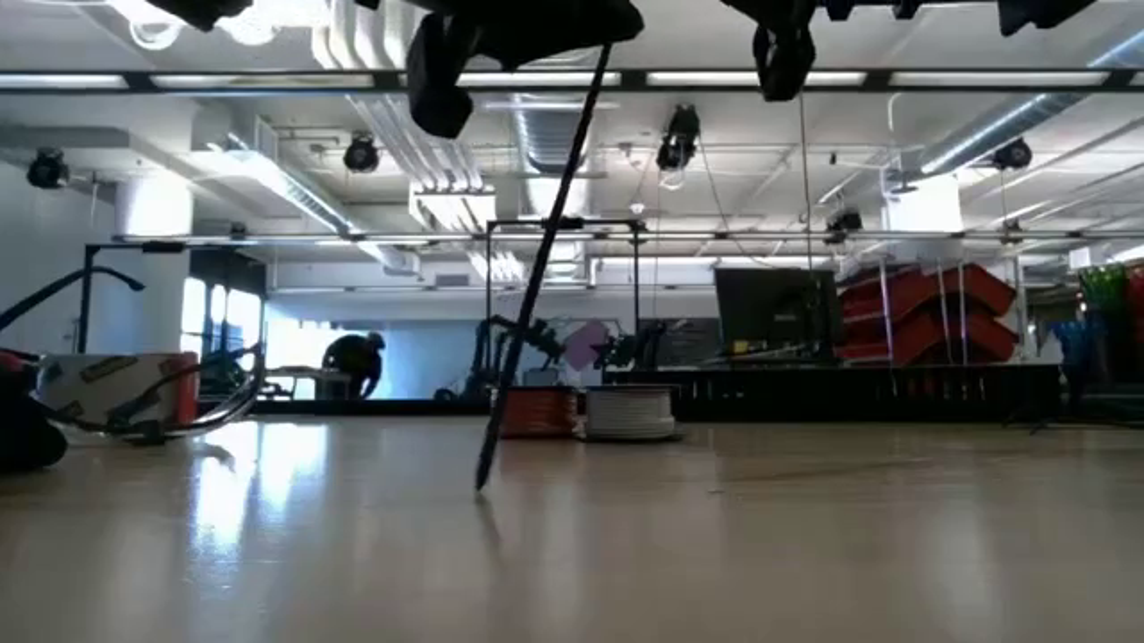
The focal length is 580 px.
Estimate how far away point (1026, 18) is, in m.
0.346
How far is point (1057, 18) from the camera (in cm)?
37.8
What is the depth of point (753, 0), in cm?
35.3
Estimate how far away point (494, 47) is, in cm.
29.1
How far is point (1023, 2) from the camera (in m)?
0.344
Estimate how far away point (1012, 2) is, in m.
0.352
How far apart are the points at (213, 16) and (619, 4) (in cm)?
19.2
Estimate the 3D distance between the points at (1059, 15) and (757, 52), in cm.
18.5
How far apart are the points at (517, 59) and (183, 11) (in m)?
0.151
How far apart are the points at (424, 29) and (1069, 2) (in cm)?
39.4
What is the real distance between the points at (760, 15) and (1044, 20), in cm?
19.3
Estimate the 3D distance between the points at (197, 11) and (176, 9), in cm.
1.0
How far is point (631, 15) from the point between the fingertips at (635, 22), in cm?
1.4
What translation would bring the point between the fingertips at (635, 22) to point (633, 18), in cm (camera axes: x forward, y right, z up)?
-1.4, -0.2, -0.5
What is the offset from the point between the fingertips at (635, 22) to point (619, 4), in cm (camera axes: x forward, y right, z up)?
-2.3, -1.1, -0.3
